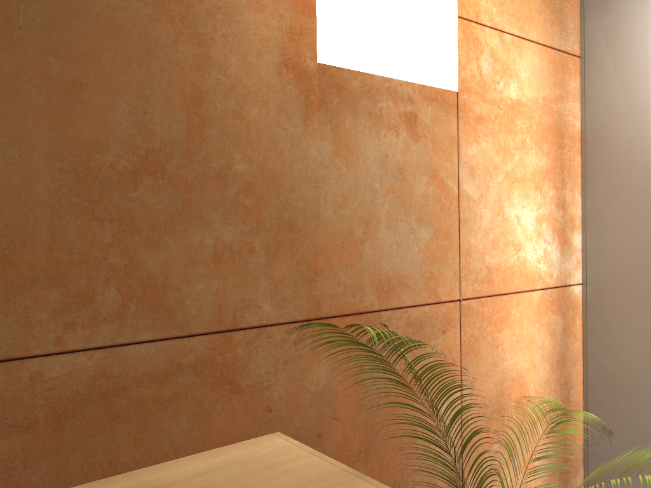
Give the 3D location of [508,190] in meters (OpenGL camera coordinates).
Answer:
(0.68, 0.20, -2.11)

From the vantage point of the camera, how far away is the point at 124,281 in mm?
1249

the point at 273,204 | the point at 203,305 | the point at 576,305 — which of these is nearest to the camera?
the point at 203,305

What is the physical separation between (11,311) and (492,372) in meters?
1.58

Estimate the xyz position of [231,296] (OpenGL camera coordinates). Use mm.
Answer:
(-235, -131, -1411)

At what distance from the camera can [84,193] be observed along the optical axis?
120 centimetres

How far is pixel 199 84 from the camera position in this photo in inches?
53.3

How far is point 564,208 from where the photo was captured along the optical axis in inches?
92.3

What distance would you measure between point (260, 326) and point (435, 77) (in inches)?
44.4

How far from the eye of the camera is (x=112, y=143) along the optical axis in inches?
48.5

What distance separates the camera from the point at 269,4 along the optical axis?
4.83 feet

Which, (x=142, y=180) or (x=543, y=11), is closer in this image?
(x=142, y=180)

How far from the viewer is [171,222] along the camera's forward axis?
51.7 inches

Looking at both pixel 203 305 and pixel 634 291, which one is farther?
pixel 634 291

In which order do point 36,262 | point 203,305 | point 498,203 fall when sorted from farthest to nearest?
point 498,203, point 203,305, point 36,262

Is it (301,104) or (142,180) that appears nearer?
(142,180)

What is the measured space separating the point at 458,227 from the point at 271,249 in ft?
2.48

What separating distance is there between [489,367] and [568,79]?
4.11 feet

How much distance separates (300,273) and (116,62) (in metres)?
0.69

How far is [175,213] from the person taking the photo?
1.32 m

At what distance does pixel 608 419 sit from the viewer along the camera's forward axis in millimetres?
2352

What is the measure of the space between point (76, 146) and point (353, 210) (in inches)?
30.2

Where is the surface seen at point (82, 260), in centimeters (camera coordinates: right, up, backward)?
(-52, -4, -120)
